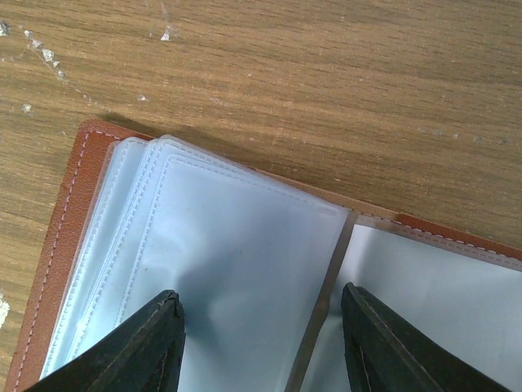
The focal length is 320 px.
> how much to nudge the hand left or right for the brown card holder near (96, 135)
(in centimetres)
Left by 6 centimetres
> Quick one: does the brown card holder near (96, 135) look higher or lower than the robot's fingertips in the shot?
Higher
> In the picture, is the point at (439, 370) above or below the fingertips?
Below
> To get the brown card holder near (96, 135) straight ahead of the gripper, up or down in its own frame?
Up
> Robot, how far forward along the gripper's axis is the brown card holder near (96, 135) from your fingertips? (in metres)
0.03 metres
